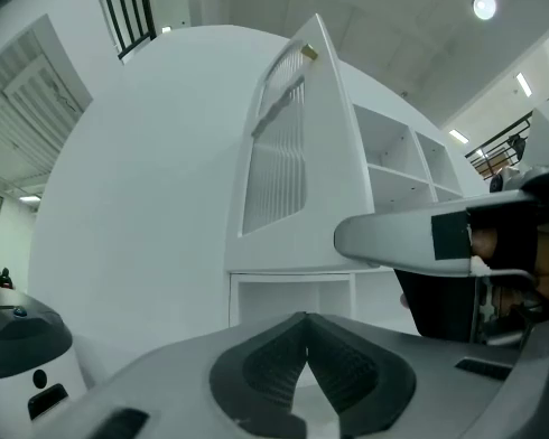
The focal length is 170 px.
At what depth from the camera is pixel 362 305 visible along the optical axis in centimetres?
55.2

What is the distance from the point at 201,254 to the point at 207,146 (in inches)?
18.20

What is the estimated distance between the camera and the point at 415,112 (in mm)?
1116

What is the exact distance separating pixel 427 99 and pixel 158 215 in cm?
663.8

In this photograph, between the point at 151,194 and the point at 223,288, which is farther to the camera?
the point at 151,194

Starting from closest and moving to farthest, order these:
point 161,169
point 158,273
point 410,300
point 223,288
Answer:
1. point 410,300
2. point 223,288
3. point 158,273
4. point 161,169

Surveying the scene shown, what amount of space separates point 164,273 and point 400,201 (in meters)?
1.01

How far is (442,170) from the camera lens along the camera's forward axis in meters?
0.62

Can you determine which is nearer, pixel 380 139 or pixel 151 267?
pixel 151 267

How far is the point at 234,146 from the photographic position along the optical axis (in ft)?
2.38

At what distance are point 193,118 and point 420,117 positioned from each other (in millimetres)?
1853

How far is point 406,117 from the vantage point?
1.04 m

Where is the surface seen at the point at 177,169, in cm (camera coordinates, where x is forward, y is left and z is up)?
(67.5, 40.9, 20.9)

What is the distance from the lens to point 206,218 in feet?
2.05

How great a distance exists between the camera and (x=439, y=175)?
635mm

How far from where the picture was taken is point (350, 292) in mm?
351

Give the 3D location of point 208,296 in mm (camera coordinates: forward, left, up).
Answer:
(549, 233, -260)
